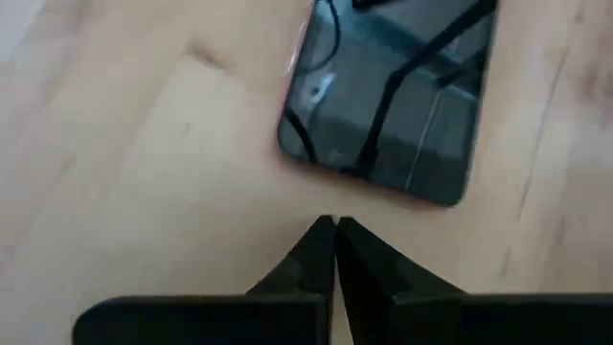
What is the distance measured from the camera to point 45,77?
0.097 metres

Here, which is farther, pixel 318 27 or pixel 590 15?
pixel 590 15

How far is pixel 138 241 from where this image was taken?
99mm

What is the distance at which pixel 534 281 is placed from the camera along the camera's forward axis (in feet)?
0.423

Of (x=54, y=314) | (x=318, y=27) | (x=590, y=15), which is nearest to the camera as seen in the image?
(x=54, y=314)

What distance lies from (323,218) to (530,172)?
9.8 centimetres

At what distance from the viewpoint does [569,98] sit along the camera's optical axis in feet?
0.465

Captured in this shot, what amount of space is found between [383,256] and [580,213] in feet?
0.398

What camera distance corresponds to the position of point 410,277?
0.208ft

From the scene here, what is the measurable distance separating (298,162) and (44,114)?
0.082 meters

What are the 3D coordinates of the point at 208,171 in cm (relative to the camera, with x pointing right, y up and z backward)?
(-3.4, 0.2, -10.5)

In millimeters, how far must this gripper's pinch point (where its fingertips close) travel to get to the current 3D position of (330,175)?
20

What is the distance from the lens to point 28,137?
9.5 centimetres

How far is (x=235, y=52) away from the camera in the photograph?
0.112 m

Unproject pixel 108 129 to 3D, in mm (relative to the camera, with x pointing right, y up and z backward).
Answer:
(-65, 15, -100)

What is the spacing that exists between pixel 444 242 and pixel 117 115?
0.415ft

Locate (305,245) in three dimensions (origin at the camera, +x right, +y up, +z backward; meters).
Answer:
(-0.001, -0.018, -0.079)

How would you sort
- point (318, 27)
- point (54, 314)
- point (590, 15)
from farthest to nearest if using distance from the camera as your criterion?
point (590, 15)
point (318, 27)
point (54, 314)

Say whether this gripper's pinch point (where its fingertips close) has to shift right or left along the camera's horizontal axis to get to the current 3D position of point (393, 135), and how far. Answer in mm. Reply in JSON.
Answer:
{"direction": "right", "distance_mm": 21}

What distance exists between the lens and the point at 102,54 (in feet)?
0.333

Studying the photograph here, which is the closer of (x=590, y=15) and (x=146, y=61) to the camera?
(x=146, y=61)

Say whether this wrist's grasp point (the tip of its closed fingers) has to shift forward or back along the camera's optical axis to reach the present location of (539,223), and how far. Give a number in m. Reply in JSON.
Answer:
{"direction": "forward", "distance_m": 0.022}

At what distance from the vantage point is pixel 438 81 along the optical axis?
12.3 cm

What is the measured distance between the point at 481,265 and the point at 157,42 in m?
0.148

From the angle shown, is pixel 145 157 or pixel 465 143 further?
pixel 465 143

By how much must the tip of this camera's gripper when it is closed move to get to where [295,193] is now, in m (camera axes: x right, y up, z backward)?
(-0.015, 0.013, -0.001)

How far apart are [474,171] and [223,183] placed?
0.329 feet
